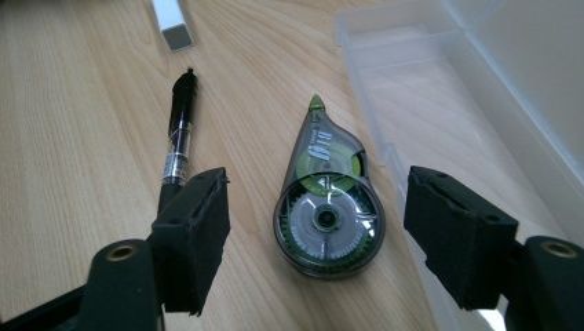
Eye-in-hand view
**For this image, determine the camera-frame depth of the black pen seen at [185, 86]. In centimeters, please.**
19.4 cm

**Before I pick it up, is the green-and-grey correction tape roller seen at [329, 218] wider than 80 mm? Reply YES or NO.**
NO

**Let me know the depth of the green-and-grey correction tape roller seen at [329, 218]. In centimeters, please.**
13.2 cm

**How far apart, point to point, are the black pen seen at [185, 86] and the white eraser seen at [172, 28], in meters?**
0.055 m

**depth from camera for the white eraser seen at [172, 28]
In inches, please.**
8.5 in

